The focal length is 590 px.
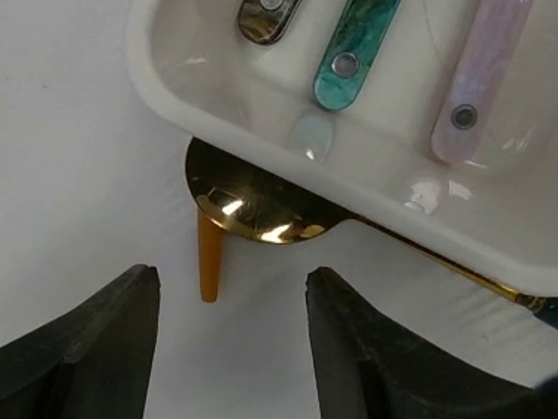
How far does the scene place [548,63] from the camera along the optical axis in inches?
5.80

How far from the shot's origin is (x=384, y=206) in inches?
4.19

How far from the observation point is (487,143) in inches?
6.05

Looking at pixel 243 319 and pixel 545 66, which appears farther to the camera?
pixel 243 319

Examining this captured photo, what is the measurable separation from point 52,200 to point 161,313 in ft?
0.16

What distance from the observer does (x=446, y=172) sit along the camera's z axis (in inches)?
6.24

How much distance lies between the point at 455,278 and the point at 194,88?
0.306 ft

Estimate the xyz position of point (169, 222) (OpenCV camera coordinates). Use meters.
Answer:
(-0.033, 0.004, 0.176)

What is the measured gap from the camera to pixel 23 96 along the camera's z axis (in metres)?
0.17

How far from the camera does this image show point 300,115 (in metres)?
0.16

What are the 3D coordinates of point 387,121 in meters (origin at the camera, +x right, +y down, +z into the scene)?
(0.028, -0.023, 0.155)

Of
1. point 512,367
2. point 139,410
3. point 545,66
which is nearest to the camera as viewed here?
point 139,410

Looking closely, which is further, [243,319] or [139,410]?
[243,319]

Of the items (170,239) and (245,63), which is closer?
(245,63)

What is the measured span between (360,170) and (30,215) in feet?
0.34

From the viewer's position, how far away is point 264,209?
0.491 ft

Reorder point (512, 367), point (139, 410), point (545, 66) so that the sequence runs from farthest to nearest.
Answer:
point (512, 367), point (545, 66), point (139, 410)

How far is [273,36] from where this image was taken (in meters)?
0.15

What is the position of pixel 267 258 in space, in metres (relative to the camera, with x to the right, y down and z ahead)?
(-0.003, 0.015, 0.174)

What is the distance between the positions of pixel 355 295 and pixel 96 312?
50 millimetres

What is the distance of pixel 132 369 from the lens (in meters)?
0.12

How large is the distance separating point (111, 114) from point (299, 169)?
0.09m
